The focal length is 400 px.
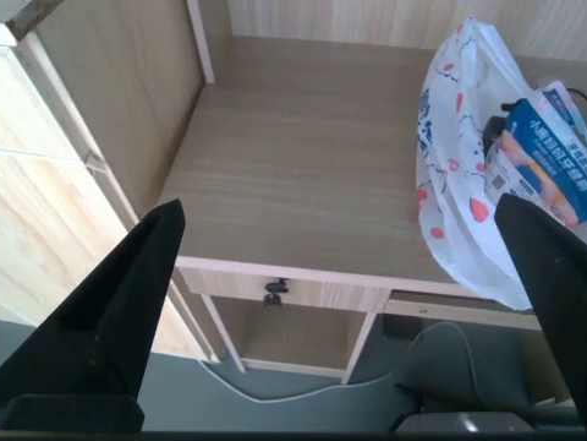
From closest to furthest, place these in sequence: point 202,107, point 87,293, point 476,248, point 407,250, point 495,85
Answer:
point 87,293 → point 476,248 → point 407,250 → point 495,85 → point 202,107

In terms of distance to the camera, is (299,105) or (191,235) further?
(299,105)

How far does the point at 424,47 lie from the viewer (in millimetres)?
702

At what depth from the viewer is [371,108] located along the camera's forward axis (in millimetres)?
623

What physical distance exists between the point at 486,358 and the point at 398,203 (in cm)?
77.4

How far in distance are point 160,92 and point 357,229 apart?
1.005 feet

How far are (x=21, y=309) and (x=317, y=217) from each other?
765 mm

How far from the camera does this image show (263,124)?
60.0 cm

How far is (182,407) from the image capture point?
101.1cm

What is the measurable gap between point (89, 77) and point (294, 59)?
15.08 inches

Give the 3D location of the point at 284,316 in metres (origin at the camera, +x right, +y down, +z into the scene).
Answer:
(-0.024, 0.242, 1.020)

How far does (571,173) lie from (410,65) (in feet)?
1.250

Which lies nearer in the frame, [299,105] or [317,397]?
[299,105]

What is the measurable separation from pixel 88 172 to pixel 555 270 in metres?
0.433

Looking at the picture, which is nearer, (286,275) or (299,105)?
(286,275)

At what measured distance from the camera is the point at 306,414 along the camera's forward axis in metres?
0.995

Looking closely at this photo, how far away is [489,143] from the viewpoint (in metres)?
0.464

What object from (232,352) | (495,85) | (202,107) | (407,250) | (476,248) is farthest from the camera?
(232,352)

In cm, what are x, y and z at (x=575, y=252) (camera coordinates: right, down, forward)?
(6.7, 0.8, 9.6)

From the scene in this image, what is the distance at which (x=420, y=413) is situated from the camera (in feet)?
3.274

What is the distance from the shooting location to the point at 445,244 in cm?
43.2

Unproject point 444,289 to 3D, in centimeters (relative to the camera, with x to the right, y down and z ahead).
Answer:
(17.2, 8.0, 46.3)

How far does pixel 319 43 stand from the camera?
71.9cm
